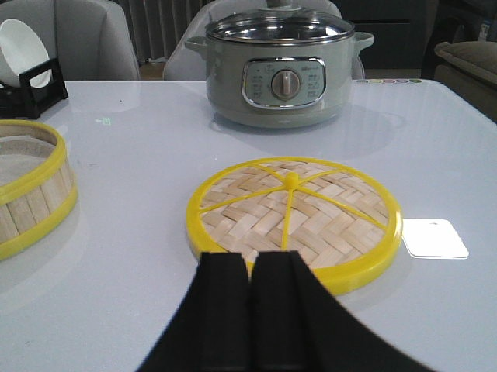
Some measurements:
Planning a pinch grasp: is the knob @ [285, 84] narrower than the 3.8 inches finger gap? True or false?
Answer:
True.
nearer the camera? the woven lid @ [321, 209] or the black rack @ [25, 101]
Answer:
The woven lid.
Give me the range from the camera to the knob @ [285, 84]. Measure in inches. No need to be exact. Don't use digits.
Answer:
Twenty-one inches.
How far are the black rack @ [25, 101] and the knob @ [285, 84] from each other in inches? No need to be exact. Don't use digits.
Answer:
Eighteen inches.
